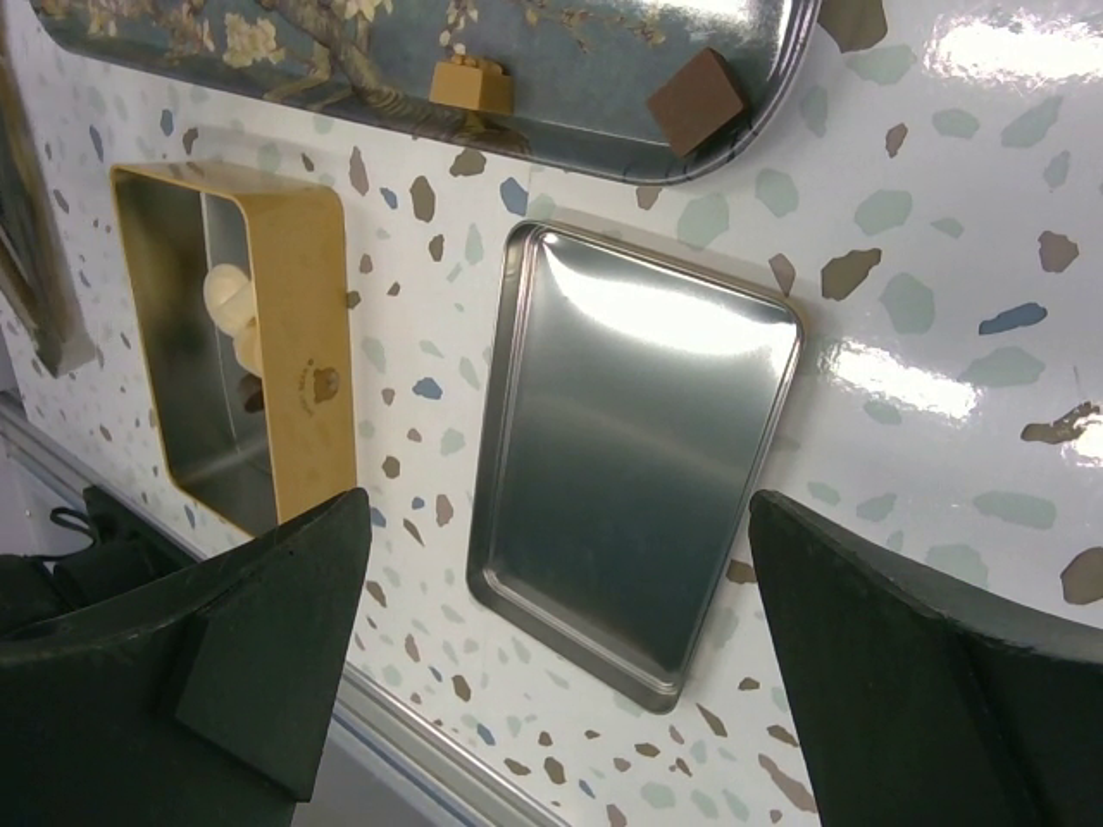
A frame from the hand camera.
the brown square @ (698, 102) width (real)	2.4 centimeters
estimated depth of the tray @ (641, 371)	25.8 centimeters
straight-line distance the brown square @ (698, 102) to the tray @ (641, 371)	9.7 centimeters
the brown square @ (698, 102) camera range	19.4 centimeters
